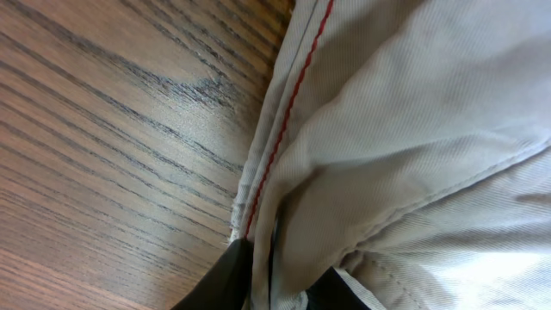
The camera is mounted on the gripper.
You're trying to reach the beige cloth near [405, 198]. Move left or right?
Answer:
Right.
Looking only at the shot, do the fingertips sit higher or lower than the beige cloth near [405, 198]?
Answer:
Lower.
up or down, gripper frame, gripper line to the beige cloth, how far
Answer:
Up 0.9 inches.
